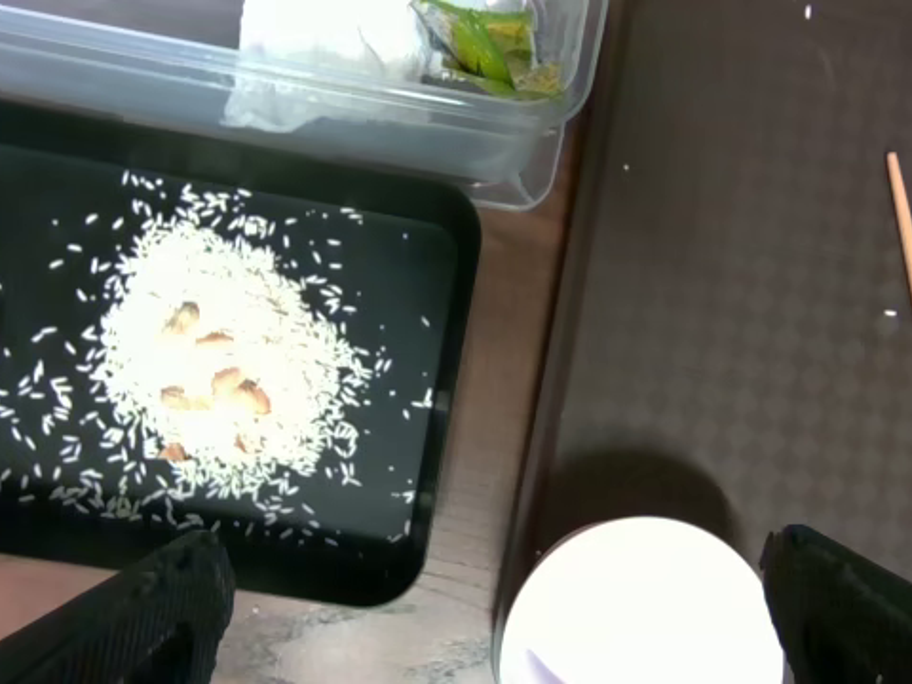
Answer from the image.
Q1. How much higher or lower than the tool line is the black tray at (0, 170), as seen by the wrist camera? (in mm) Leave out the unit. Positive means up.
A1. 17

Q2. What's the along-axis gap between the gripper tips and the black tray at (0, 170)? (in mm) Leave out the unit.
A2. 236

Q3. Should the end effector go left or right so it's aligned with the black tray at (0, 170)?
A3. left

